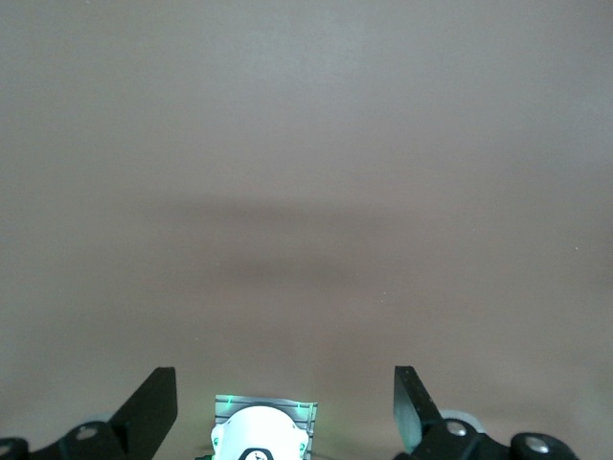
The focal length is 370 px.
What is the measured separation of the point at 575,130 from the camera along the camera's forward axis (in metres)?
0.57

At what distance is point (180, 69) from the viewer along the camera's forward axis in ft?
1.74

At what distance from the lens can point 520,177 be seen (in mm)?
593

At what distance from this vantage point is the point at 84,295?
2.053 feet

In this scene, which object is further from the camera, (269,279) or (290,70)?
(269,279)

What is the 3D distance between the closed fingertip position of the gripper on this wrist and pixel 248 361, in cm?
54.8

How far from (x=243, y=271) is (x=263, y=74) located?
12.21 inches

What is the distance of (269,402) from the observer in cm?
70.5

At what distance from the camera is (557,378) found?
712mm

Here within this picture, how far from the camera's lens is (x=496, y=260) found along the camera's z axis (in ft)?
2.08

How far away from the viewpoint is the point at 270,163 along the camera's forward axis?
0.57 meters

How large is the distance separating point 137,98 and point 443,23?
0.45 metres

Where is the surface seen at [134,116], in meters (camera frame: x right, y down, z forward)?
(-0.258, -0.174, 0.545)

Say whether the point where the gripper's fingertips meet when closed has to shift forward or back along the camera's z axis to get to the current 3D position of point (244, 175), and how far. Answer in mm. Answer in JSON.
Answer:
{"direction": "forward", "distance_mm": 413}

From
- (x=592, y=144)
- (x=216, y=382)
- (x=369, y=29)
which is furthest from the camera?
(x=216, y=382)

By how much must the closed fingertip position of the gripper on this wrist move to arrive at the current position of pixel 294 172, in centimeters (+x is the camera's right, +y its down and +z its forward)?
(-1.3, -15.9, 41.3)

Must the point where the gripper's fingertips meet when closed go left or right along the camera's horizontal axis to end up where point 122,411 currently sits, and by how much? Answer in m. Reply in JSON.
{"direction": "left", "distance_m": 0.049}

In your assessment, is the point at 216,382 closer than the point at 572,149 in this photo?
No

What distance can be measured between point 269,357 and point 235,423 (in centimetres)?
14.4

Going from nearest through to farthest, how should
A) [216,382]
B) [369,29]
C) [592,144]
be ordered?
[369,29], [592,144], [216,382]

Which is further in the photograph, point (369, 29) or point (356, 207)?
point (356, 207)

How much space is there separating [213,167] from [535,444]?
54.3 centimetres

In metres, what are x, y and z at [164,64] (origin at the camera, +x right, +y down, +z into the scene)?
(-0.207, -0.242, 0.526)

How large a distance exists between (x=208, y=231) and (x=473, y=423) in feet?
2.09

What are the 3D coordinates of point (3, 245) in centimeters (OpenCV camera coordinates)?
(-49.5, 1.9, 59.5)

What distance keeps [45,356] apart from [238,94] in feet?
1.88

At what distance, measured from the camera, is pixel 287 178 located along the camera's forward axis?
0.58 metres
